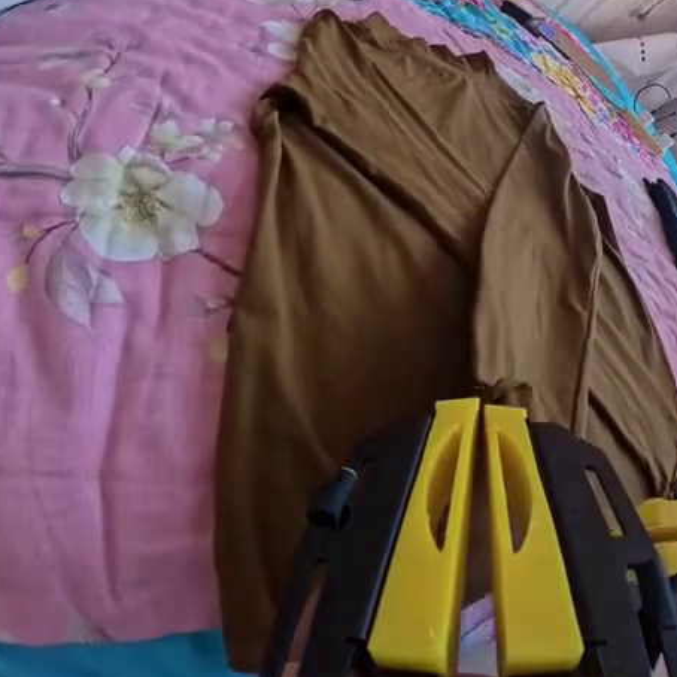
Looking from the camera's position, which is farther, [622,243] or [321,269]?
[622,243]

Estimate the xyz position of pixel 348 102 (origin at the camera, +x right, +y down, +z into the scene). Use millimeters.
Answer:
(-5, -216, 367)

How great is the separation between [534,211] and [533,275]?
10.2 cm

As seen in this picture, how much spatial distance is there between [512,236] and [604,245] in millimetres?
173

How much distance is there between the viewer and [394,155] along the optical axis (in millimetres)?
350

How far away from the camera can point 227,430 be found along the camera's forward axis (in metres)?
0.193

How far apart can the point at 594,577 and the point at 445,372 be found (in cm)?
19.4

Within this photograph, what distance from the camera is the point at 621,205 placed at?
1.800ft

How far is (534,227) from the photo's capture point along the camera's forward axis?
0.364 m

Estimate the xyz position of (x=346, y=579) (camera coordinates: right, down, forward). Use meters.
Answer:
(-0.001, 0.043, 0.069)

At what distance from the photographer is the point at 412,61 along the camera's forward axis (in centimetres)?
45.9

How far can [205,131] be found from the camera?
27.9 cm

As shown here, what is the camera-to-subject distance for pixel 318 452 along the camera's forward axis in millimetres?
197

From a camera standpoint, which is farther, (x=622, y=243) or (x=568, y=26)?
(x=568, y=26)

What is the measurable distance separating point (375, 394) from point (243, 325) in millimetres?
77

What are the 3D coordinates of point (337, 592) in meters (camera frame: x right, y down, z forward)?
(-0.003, 0.044, 0.067)

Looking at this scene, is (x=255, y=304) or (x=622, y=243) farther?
(x=622, y=243)

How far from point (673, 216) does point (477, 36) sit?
0.518 metres

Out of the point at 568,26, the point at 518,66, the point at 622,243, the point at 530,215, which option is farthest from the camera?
the point at 568,26

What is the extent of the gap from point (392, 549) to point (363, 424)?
14.0 cm

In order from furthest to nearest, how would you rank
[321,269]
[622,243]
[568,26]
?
[568,26] > [622,243] > [321,269]

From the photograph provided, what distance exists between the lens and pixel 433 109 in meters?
0.428

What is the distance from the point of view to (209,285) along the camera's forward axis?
228 mm
